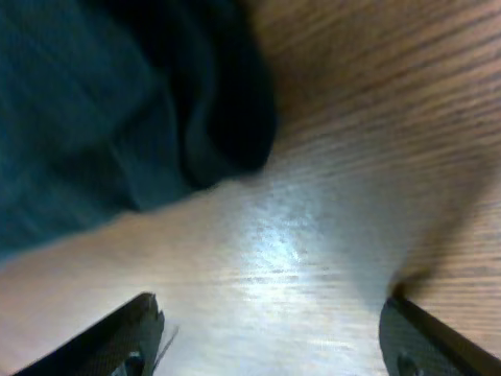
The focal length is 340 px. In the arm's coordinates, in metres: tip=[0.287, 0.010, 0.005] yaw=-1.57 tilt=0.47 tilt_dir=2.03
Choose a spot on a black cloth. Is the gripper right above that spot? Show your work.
Black cloth: pixel (108, 109)
Where the gripper would land: (291, 271)
Error right in the image ≈ -0.056 m
Error up in the image ≈ 0.046 m
Image right, in the arm's axes = (cos(yaw), sin(yaw)) = (cos(-1.57), sin(-1.57)) = (0.001, -1.000)
Image up, in the arm's axes = (-sin(yaw), cos(yaw)) = (1.000, 0.001)
Move = error right · image right + error up · image up = -0.056 · (0.001, -1.000) + 0.046 · (1.000, 0.001) = (0.046, 0.056) m
New position = tip + move = (0.287, 0.010) + (0.046, 0.056) = (0.333, 0.066) m
Distance to move = √(0.046² + 0.056²) = 0.072 m
Lined up (within 0.02 m)? 0.072 ≥ 0.02, so no
